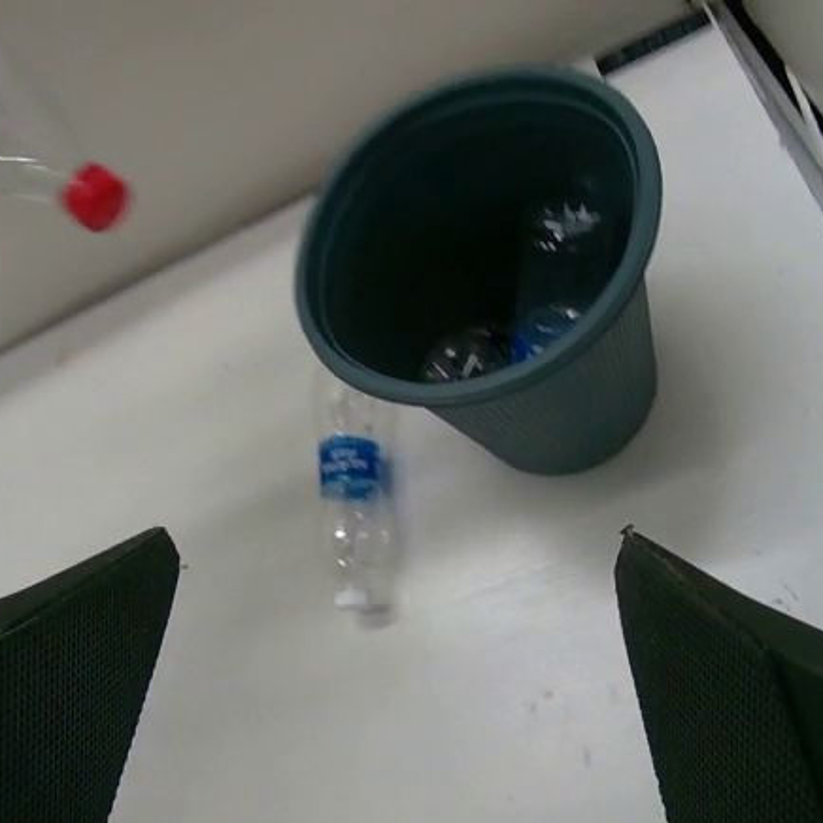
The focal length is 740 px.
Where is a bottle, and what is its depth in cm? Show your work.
Pixel: (355, 423)
Edge pixels: (322, 493), (390, 492)
Size in the image = √((390 − 322)² + (493 − 492)²) = 68 px
Actual size ≈ 6.1 cm
Depth = focal length × actual size / size in the image = 740 × 6.1 / 68 = 66.4 cm
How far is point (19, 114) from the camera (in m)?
0.360
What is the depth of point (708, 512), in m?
0.564
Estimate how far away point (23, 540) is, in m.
0.858
